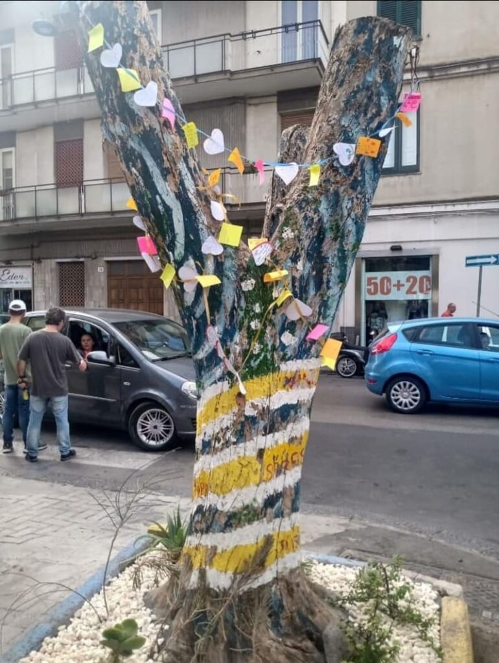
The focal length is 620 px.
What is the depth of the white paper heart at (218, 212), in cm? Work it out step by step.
Opposite edges: (218, 201), (218, 221)
True span ≈ 8.1 cm
Span in pixels = 221 - 201 = 20 px
Distance from the camera = focal length · true span / span in pixels = 620 · 8.1 / 20 = 251.1 cm
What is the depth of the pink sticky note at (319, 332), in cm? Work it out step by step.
Opposite edges: (308, 340), (326, 325)
True span ≈ 10.1 cm
Span in pixels = √((326 - 308)² + (340 - 325)²) = 23 px
Distance from the camera = focal length · true span / span in pixels = 620 · 10.1 / 23 = 272.3 cm
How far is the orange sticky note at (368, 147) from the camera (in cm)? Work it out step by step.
Opposite edges: (356, 144), (380, 148)
True span ≈ 10.5 cm
Span in pixels = √((380 - 356)² + (148 - 144)²) = 24 px
Distance from the camera = focal length · true span / span in pixels = 620 · 10.5 / 24 = 271.2 cm
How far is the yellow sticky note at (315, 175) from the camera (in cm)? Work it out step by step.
Opposite edges: (314, 164), (314, 186)
True span ≈ 9.4 cm
Span in pixels = 186 - 164 = 22 px
Distance from the camera = focal length · true span / span in pixels = 620 · 9.4 / 22 = 264.9 cm
